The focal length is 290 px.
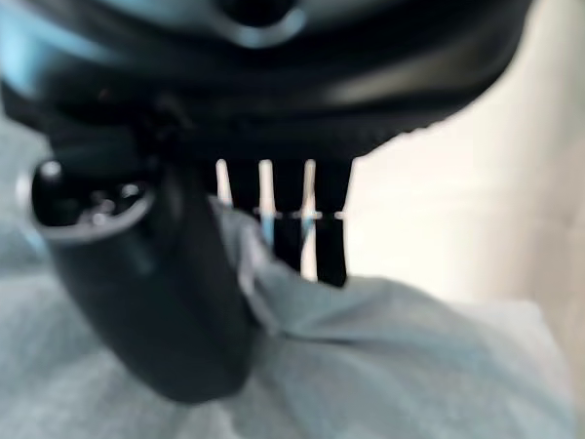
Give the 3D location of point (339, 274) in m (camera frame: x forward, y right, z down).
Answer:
(0.113, 0.018, 0.021)

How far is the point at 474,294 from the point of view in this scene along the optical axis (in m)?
0.35

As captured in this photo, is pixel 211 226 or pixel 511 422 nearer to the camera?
pixel 211 226

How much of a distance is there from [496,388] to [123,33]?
0.14 metres

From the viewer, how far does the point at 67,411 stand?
0.07 m

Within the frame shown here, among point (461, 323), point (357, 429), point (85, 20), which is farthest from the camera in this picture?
point (461, 323)

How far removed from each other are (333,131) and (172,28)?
1.28 inches

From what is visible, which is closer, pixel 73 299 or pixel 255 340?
pixel 73 299

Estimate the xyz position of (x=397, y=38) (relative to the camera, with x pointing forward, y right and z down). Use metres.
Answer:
(0.045, 0.016, -0.027)

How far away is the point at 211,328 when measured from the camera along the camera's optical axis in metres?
0.07

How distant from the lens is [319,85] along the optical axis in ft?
0.16

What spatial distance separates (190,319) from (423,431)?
0.265ft

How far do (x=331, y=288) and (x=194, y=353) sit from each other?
48 mm

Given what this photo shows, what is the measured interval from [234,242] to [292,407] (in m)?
0.05

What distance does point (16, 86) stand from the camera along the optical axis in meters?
0.05

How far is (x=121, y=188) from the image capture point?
0.175 ft

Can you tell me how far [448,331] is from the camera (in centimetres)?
10.2

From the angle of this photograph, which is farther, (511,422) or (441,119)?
(511,422)

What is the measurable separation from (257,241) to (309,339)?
3.6 centimetres

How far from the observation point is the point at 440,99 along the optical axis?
0.06 m

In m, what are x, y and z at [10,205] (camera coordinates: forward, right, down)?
(0.103, -0.102, -0.005)

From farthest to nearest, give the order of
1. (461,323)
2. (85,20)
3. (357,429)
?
(461,323)
(357,429)
(85,20)

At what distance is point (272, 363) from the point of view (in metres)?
0.09
